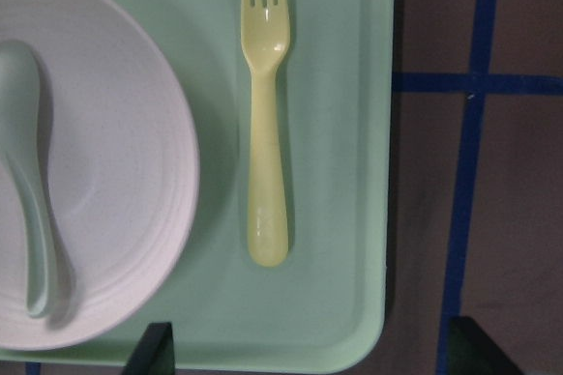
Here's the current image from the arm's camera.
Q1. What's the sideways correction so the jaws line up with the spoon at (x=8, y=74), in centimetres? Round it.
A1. left 15

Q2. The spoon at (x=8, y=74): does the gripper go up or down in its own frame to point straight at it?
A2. up

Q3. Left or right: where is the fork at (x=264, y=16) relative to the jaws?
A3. left

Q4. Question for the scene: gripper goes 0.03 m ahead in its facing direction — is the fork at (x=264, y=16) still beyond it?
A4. yep

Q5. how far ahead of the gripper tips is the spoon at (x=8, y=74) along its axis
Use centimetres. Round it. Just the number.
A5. 7

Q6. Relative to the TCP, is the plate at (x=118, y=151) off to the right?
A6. nope

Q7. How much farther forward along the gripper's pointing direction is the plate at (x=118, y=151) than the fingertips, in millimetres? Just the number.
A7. 83

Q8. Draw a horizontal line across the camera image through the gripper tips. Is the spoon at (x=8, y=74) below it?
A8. nope

